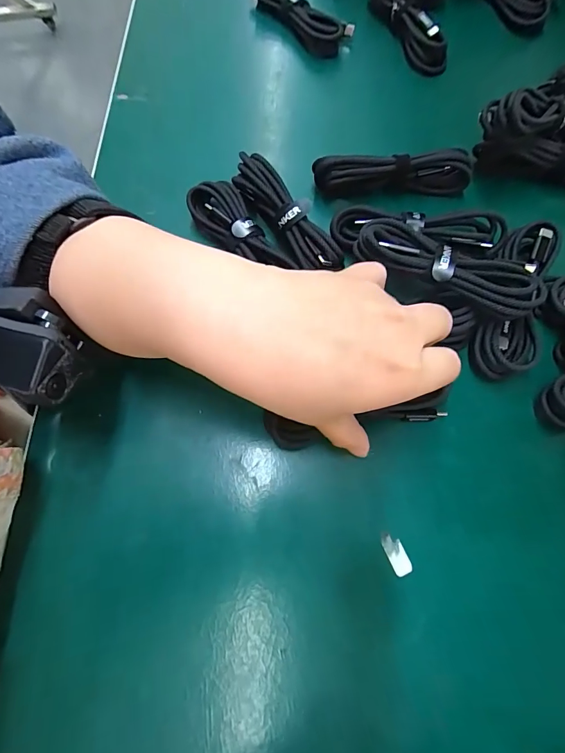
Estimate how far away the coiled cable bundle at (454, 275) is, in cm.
23.6
